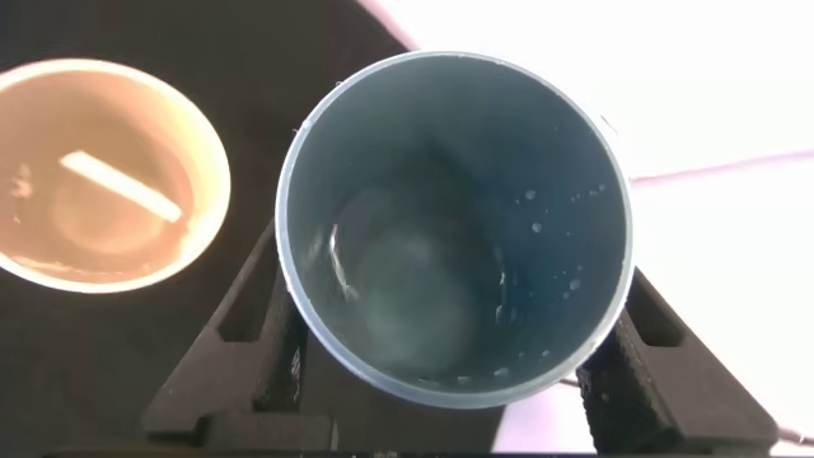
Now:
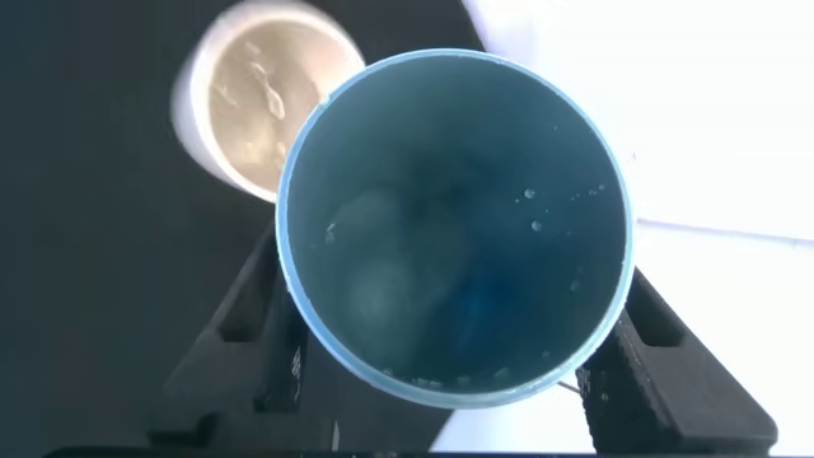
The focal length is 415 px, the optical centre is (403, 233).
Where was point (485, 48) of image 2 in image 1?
[408, 48]
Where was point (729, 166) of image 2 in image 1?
[718, 85]
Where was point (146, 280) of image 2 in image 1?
[58, 406]
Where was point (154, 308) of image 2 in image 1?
[75, 435]
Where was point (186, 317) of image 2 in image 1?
[119, 434]
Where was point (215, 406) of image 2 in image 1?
on the gripper
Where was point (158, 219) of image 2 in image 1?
[56, 334]
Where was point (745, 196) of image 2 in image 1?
[751, 114]
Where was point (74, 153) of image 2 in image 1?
out of view
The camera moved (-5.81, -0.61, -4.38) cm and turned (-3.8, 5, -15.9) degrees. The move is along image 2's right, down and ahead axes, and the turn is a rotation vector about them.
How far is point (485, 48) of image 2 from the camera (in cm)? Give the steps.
Match in image 1: (408, 48)
Lens distortion: small
Corrected for the turn = (408, 48) rotated by (3.8, -5, 15.9) degrees = (428, 19)
Parallax in x = 428 − 485 = -57 px
Pixels from centre = 428 − 403 = 25 px
Depth = (focal length × move right − pixels from centre × move ahead) ÷ parallax = (415 × (-5.81) − 25 × (-4.38)) ÷ (-57) = (-2411.15 − (-109.5)) ÷ (-57) = -2301.65 ÷ (-57) = 40.4 cm
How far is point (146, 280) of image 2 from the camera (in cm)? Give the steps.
Match in image 1: (58, 406)
Lens distortion: small
Corrected for the turn = (58, 406) rotated by (3.8, -5, 15.9) degrees = (-35, 276)
Parallax in x = -35 − 146 = -181 px
Pixels from centre = -35 − 403 = -438 px
Depth = (focal length × move right − pixels from centre × move ahead) ÷ parallax = (415 × (-5.81) − (-438) × (-4.38)) ÷ (-181) = (-2411.15 − 1918.44) ÷ (-181) = -4329.59 ÷ (-181) = 23.9 cm
